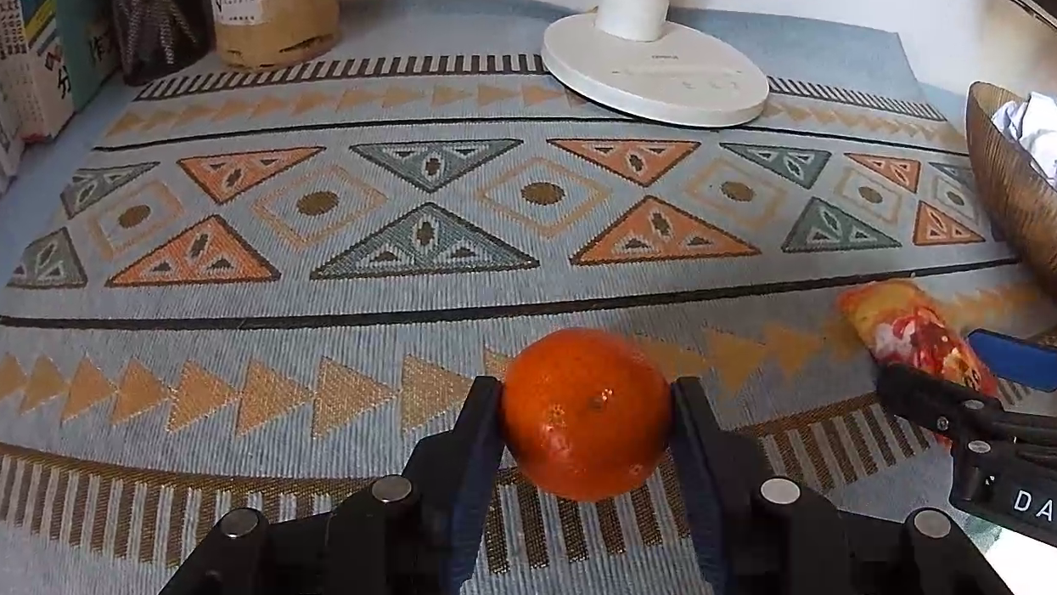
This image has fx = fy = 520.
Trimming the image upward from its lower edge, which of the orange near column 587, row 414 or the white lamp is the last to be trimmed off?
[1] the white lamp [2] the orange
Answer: 1
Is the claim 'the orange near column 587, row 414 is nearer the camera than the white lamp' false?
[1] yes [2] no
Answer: 2
